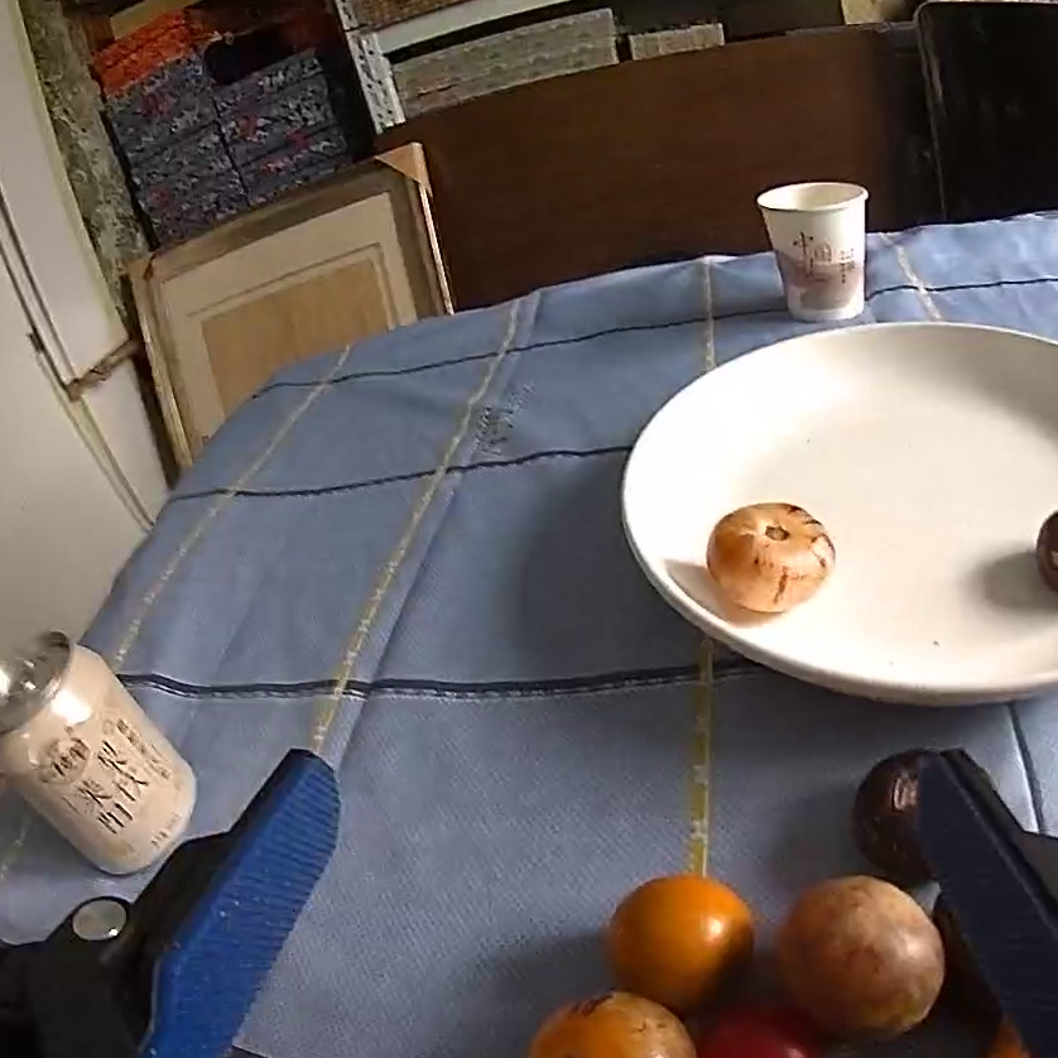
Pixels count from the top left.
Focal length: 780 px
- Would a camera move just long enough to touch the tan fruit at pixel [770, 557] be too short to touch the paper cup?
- Yes.
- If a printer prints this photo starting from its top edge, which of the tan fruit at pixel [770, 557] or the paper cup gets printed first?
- The paper cup.
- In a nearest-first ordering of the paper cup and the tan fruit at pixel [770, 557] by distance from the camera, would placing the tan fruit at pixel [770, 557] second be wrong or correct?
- Wrong.
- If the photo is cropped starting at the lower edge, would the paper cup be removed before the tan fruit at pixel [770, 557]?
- No.
